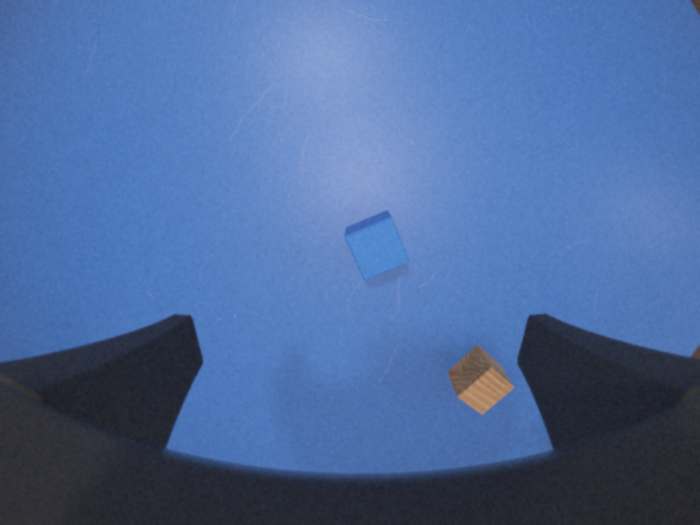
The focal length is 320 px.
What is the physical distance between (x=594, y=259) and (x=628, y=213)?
0.166ft

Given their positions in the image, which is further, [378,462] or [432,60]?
[378,462]

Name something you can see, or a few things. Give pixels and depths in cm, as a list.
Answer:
- block [375, 245]: 16.8 cm

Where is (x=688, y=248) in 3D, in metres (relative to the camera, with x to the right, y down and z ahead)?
(0.337, -0.014, 0.188)

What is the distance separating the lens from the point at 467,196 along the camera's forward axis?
186 mm

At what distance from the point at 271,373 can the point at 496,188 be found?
205 mm

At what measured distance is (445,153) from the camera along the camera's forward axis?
17.8 cm

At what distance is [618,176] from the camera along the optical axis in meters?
0.175

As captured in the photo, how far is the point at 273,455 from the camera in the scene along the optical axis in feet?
0.847

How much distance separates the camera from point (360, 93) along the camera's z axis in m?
0.169

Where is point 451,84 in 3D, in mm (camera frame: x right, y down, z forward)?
(61, -107, 165)

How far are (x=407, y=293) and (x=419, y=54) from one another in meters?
0.153

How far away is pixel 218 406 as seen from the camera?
24.1cm

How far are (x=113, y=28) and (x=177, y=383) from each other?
0.863 feet

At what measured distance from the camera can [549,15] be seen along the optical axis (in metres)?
0.144

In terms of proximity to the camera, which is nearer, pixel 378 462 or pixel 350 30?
pixel 350 30

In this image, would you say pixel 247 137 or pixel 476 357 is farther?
pixel 476 357

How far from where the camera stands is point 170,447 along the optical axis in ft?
0.875
